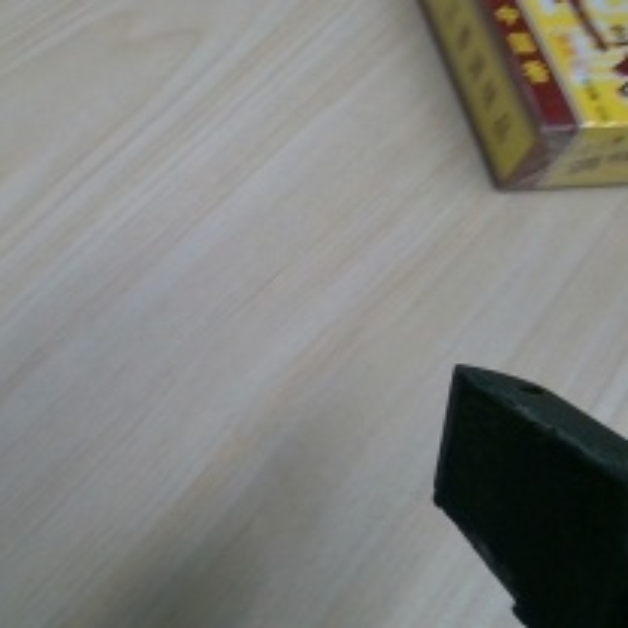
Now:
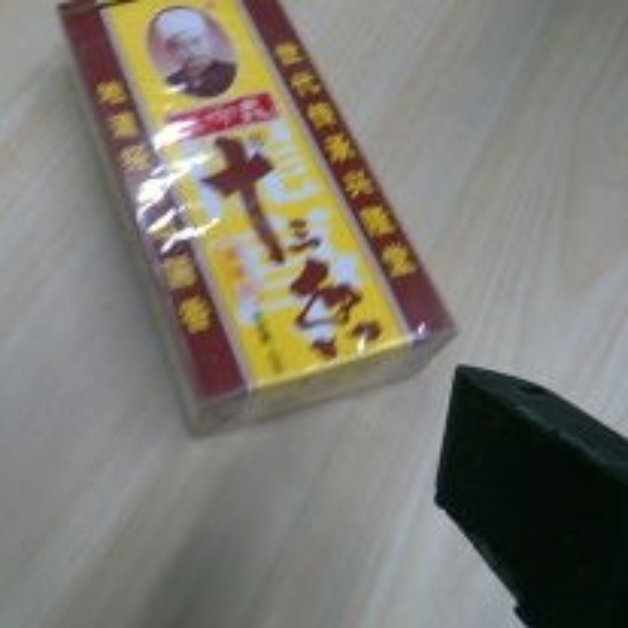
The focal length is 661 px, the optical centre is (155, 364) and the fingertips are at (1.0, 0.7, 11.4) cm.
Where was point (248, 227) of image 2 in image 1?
[576, 23]
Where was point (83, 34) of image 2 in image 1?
out of view
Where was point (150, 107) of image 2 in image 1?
out of view
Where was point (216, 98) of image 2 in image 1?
out of view
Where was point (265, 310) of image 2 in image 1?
[593, 79]
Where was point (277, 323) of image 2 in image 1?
[603, 88]
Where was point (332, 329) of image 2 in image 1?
out of view
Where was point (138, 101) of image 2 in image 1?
out of view
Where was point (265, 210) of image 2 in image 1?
[590, 15]
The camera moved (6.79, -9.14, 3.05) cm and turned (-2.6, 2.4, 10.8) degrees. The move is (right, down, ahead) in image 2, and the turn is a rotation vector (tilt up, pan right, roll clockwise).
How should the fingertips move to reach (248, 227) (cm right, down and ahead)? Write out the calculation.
Match in image 1: (576, 23)
Lens distortion: small
Without the rotation = (576, 23) rotated by (2.6, -2.4, -10.8) degrees = (475, -79)
Parallax in y = -79 - 227 = -306 px
Pixels from centre = -79 - 364 = -443 px
Depth = (focal length × move down - pixels from centre × move ahead) / parallax = (661 × (-9.14) - (-443) × 3.05) / (-306) = (-6041.54 - (-1351.15)) / (-306) = -4690.39 / (-306) = 15.3 cm
Right of the camera = (x - centre x) × depth / focal length = (248 - 155) × 15.3 / 661 = 2.2 cm
Down from the camera = (y - centre y) × depth / focal length = (227 - 364) × 15.3 / 661 = -3.2 cm
Offset = (right, down, depth) - fingertips = (2.2, -3.2, 15.3) - (1.0, 0.7, 11.4) = (1.2, -3.9, 3.9) cm
If I closed now, would that point be between the fingertips? no
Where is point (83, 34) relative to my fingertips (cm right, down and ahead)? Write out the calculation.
Match in image 1: out of view, so can't triangulate
Depth ≈ 17.4 cm
Right of the camera = (x - centre x) × depth / focal length = (83 - 155) × 17.4 / 661 = -1.9 cm
Down from the camera = (y - centre y) × depth / focal length = (34 - 364) × 17.4 / 661 = -8.7 cm
Offset = (right, down, depth) - fingertips = (-1.9, -8.7, 17.4) - (1.0, 0.7, 11.4) = (-2.9, -9.4, 6.0) cm
If I closed now, would that point be between the fingertips? no
